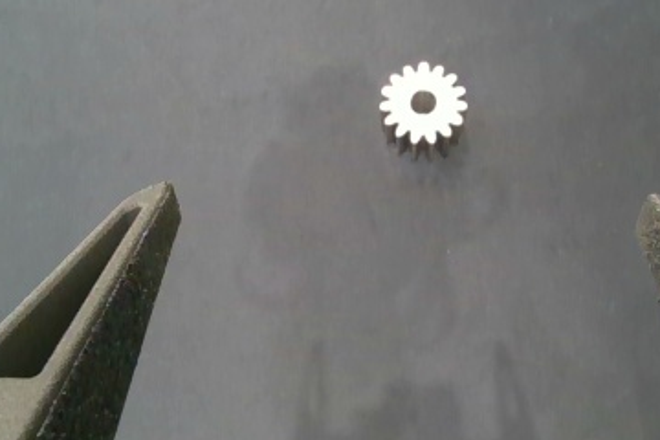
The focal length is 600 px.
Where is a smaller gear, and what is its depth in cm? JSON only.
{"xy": [422, 107], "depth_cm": 36.5}
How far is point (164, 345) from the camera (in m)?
0.363
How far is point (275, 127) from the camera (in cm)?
38.7
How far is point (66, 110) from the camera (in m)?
0.399
